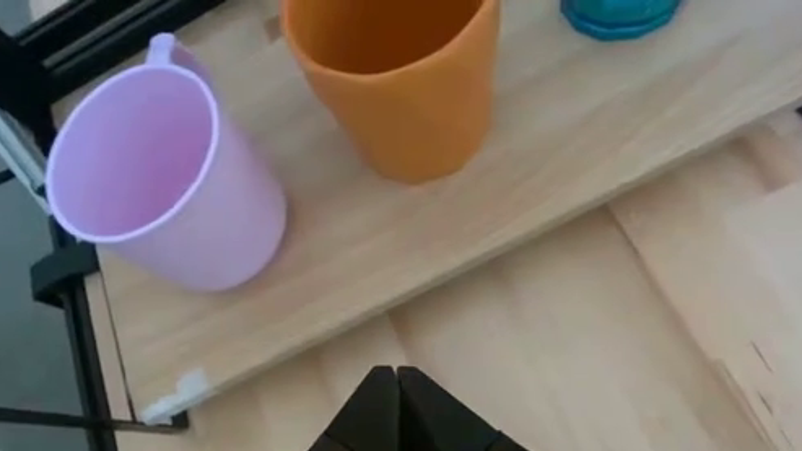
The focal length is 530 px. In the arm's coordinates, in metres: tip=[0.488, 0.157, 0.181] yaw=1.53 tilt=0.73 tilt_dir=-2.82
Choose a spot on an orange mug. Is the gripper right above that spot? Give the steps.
Orange mug: pixel (418, 72)
Where the gripper would land: (479, 436)
Gap right in the picture ≈ -0.001 m
Gap up in the picture ≈ 0.119 m
Picture right, in the arm's axes = (cos(yaw), sin(yaw)) = (cos(1.53), sin(1.53)) = (0.041, 0.999)
Picture up, in the arm's axes = (-sin(yaw), cos(yaw)) = (-0.999, 0.041)
Move = gap right * picture right + gap up * picture up = -0.001 * (0.041, 0.999) + 0.119 * (-0.999, 0.041) = (-0.119, 0.004) m
Goal = tip + move = (0.488, 0.157) + (-0.119, 0.004) = (0.369, 0.161) m
Distance to move = sqrt((-0.119)^2 + 0.004^2) = 0.119 m
Lined up (within 0.02 m)? 0.119 >= 0.02, so no
